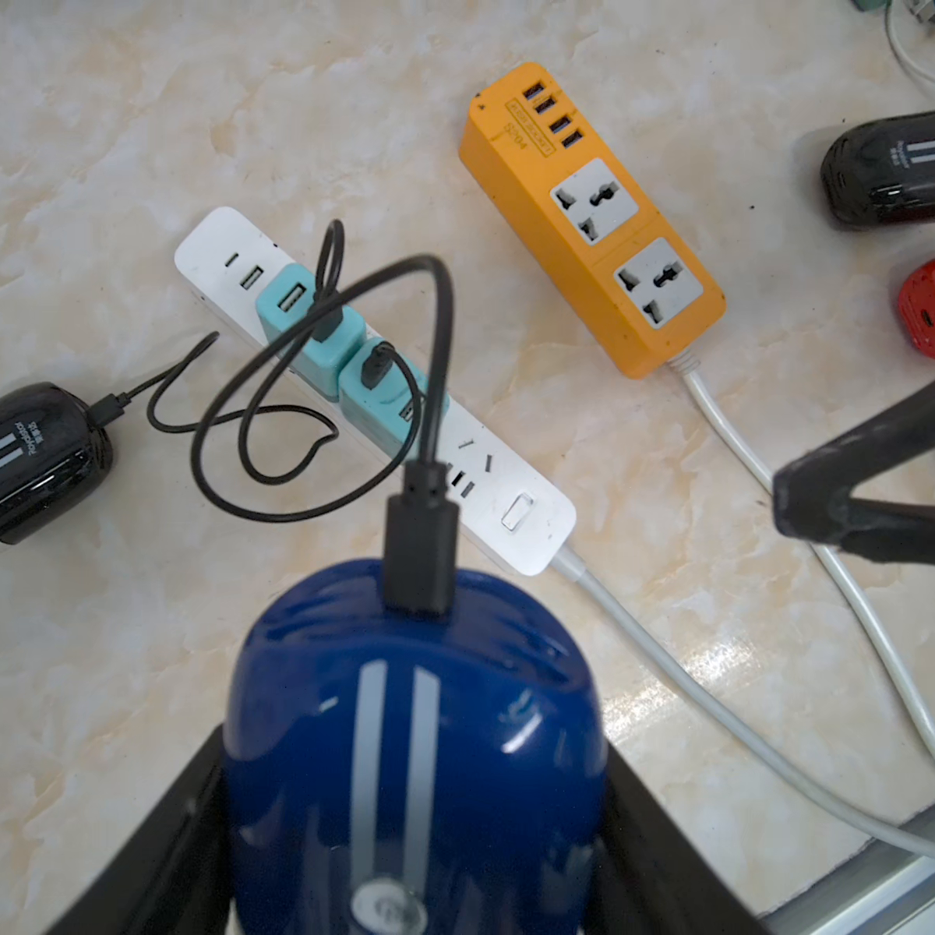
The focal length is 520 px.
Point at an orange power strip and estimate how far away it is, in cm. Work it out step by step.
Pixel: (621, 264)
Endpoints: (487, 88), (685, 349)
Size in the image = √((685 - 487)² + (349 - 88)²) = 328 px
Actual size ≈ 15.7 cm
Depth = focal length × actual size / size in the image = 520 × 15.7 / 328 = 24.9 cm
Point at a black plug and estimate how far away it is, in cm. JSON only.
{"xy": [413, 540], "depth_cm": 7.0}
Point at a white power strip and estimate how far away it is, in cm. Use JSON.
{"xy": [517, 514], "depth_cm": 23.9}
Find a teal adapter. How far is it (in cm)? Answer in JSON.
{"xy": [284, 303], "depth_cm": 20.5}
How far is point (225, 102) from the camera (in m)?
0.290
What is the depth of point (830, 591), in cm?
26.8
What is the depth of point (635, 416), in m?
0.275
